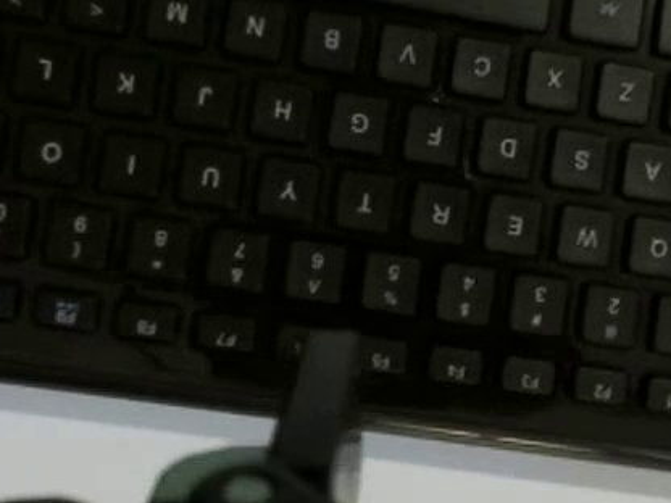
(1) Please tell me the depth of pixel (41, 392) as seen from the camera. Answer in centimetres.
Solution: 31.3
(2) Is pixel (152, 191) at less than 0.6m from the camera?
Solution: yes
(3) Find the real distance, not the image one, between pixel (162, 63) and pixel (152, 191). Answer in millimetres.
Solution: 32
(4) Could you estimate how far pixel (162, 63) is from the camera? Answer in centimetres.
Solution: 29.5
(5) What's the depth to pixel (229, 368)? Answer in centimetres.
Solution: 29.5
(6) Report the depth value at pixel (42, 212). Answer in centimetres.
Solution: 29.4
